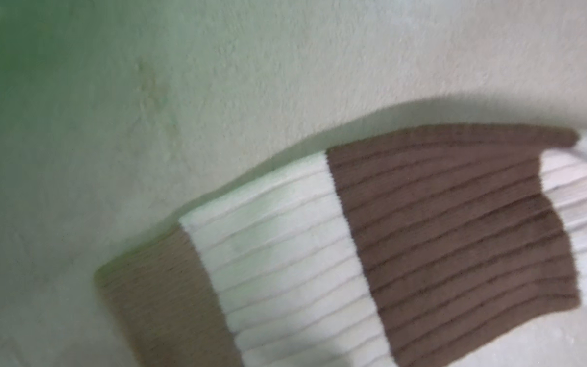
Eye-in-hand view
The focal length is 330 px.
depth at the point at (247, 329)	0.10 meters
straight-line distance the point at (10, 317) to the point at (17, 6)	0.08 meters
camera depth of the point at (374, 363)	0.10 meters
